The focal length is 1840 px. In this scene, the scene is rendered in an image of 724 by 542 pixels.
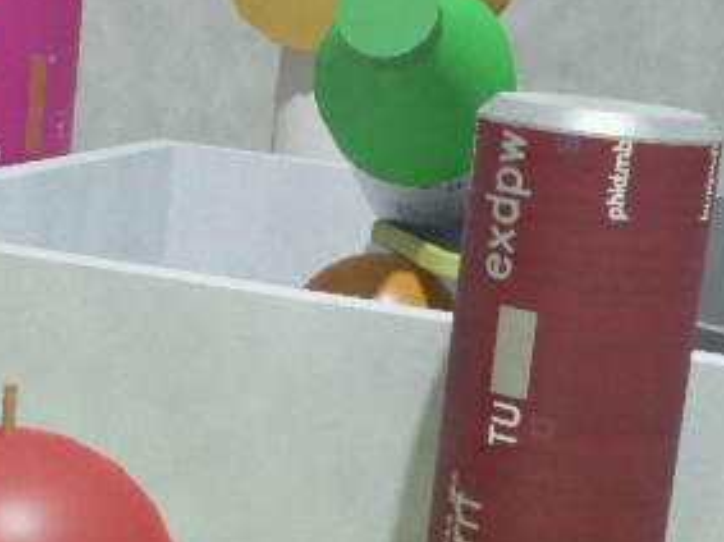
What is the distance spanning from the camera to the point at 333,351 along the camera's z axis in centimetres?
46.0

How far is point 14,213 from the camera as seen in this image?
0.629m

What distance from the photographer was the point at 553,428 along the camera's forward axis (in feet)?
1.274

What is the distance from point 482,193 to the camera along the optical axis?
395 millimetres
